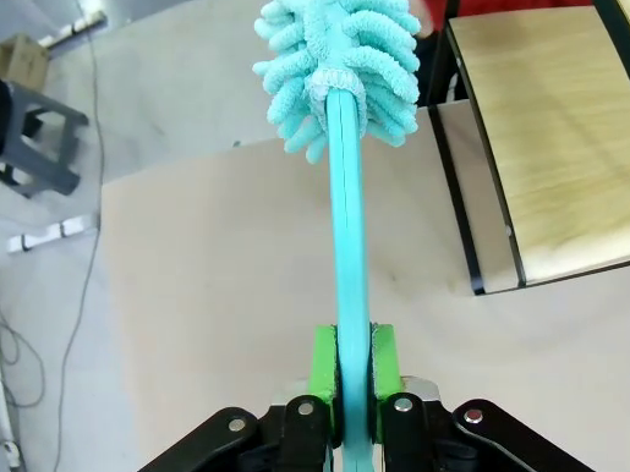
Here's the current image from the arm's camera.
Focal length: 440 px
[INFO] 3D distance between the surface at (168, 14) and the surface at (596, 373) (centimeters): 196
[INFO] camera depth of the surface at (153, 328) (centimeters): 46
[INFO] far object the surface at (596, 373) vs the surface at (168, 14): surface at (168, 14)
